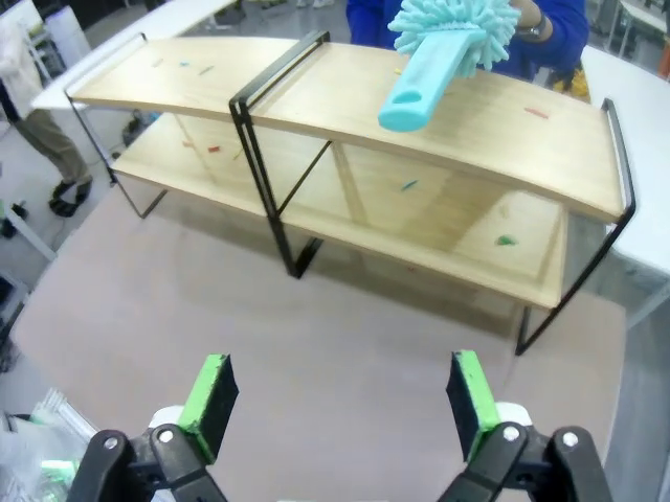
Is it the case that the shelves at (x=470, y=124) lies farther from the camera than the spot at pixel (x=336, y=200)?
no
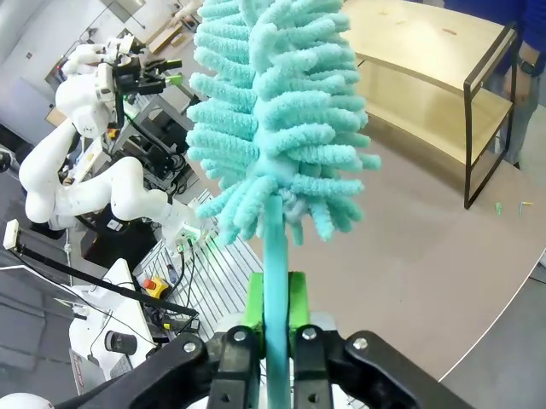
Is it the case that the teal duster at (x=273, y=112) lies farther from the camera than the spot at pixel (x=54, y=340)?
no
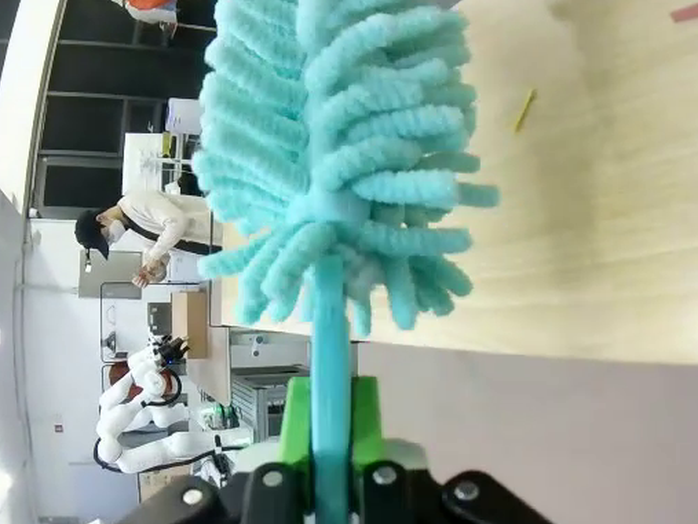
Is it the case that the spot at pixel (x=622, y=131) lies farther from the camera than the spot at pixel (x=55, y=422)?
no
